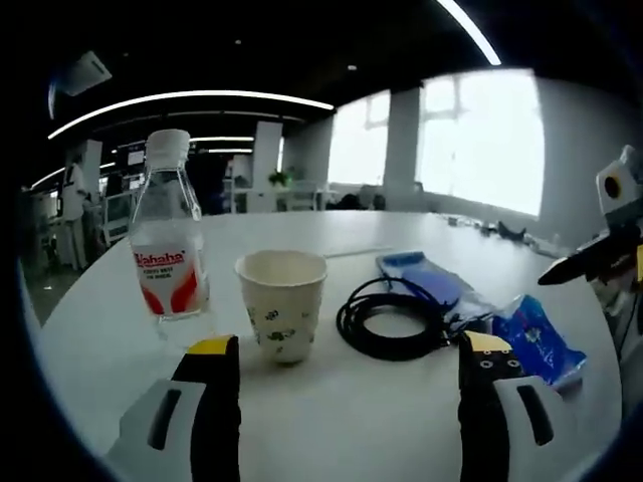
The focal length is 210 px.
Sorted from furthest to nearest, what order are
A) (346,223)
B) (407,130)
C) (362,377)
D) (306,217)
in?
(407,130)
(306,217)
(346,223)
(362,377)

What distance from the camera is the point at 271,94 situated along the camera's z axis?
298.8 cm

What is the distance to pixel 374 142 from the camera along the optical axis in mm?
3317

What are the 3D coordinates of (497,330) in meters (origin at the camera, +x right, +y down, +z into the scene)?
(0.178, 0.096, 0.184)

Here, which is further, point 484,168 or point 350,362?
point 484,168

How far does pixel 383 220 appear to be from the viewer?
91.5 centimetres

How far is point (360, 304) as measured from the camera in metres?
0.238

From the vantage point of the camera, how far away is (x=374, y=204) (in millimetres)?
2873

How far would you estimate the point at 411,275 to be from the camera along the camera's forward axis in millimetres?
323

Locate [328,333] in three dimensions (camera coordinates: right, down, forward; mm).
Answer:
(-15, 87, 201)

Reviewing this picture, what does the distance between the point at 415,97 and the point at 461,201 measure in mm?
1682

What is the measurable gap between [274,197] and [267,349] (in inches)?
123.68

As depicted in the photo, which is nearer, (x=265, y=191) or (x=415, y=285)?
(x=415, y=285)

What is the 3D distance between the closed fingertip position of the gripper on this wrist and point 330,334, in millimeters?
85

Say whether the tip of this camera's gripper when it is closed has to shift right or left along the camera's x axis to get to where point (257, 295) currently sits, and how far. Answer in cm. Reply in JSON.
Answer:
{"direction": "left", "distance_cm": 5.3}

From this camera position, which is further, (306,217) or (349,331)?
(306,217)

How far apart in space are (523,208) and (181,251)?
2470 mm

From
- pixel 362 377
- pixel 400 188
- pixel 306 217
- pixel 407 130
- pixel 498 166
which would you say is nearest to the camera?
pixel 362 377

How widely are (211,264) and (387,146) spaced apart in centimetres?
329.2

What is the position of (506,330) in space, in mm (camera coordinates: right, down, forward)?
(190, 97, 179)

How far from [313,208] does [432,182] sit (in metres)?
1.863

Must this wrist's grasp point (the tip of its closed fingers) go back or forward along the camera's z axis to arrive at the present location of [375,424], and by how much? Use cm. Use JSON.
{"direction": "back", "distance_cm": 1.9}

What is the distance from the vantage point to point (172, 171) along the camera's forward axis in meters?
0.093

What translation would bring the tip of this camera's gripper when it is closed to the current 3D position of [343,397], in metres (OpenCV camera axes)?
(0.003, 0.060, 0.004)

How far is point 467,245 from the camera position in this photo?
61.1 cm

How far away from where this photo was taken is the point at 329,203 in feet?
9.359

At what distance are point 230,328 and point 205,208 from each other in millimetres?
2520
